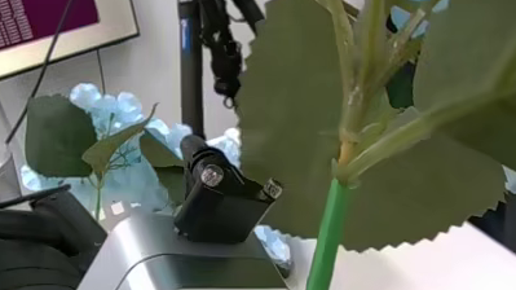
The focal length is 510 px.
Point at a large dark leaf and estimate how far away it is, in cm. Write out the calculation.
Pixel: (57, 136)
Opposite edges: (60, 96), (60, 176)
Apparent span = 176 - 96 = 80 px
True span ≈ 8.9 cm
Depth = focal length · true span / apparent span = 510 · 8.9 / 80 = 56.7 cm
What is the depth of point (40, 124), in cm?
56.1
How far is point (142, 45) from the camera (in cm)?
197.2
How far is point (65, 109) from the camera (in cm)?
56.3
